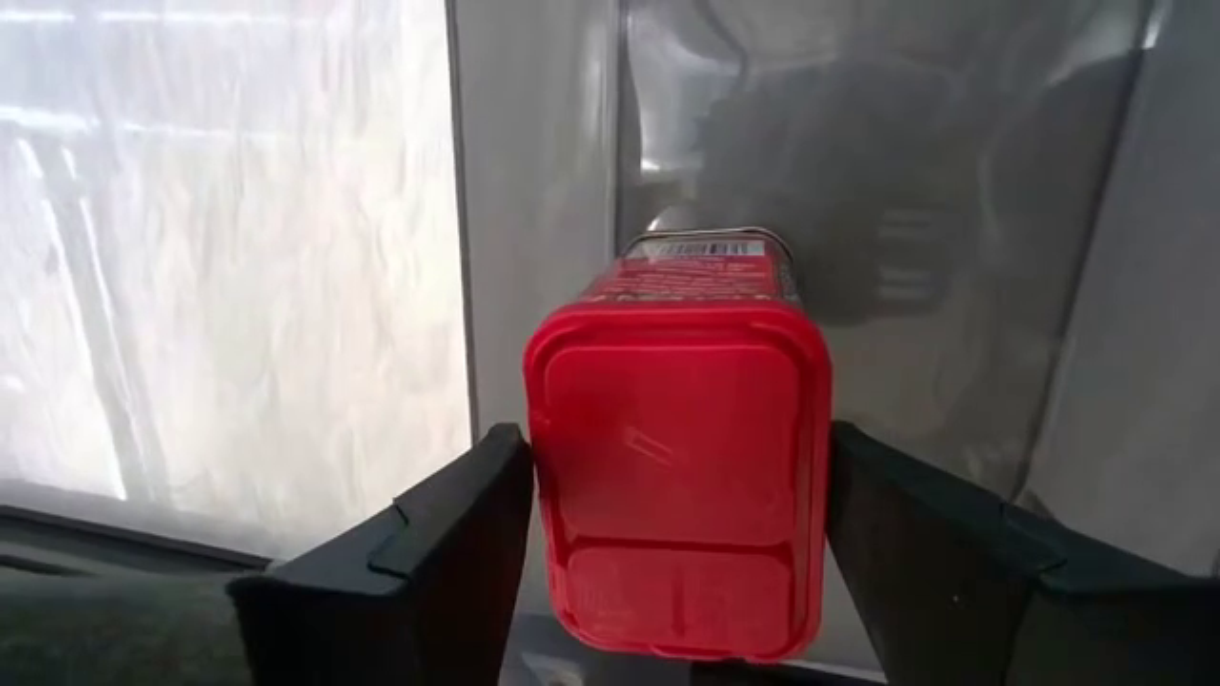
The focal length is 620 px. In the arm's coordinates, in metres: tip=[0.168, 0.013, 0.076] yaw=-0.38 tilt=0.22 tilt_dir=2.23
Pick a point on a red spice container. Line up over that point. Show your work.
Red spice container: pixel (679, 475)
Where the gripper would land: (673, 457)
Offset right in the picture ~ 0.003 m
Offset up in the picture ~ 0.003 m
Picture right, in the arm's axes = (cos(yaw), sin(yaw)) = (cos(-0.38), sin(-0.38)) = (0.929, -0.371)
Picture up, in the arm's axes = (-sin(yaw), cos(yaw)) = (0.371, 0.929)
Move = offset right * picture right + offset up * picture up = 0.003 * (0.929, -0.371) + 0.003 * (0.371, 0.929) = (0.004, 0.002) m
Target = tip + move = (0.168, 0.013) + (0.004, 0.002) = (0.172, 0.015) m
Length of the move = sqrt(0.004**2 + 0.002**2) = 0.004 m
Lined up to begin with (within 0.02 m)? 0.004 < 0.02, so yes
